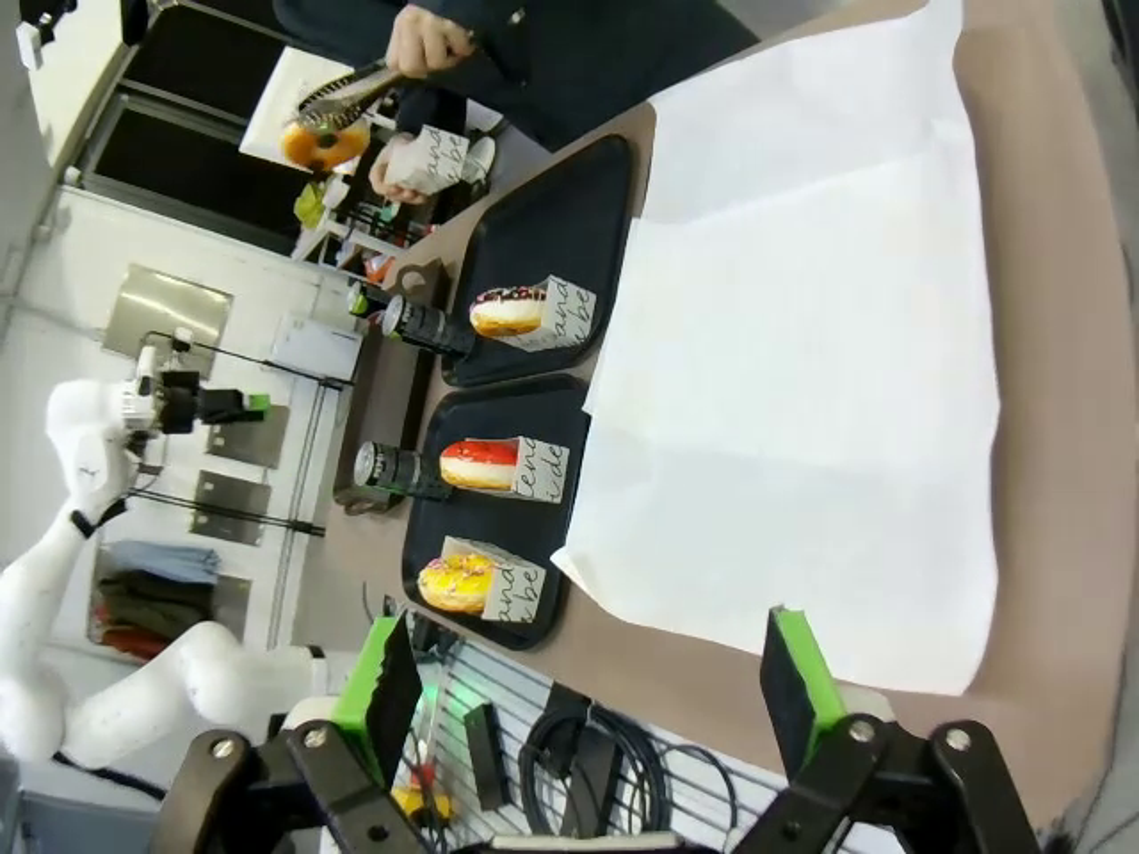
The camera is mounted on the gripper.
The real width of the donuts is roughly 1.7 inches.
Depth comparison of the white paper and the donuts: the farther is the donuts.
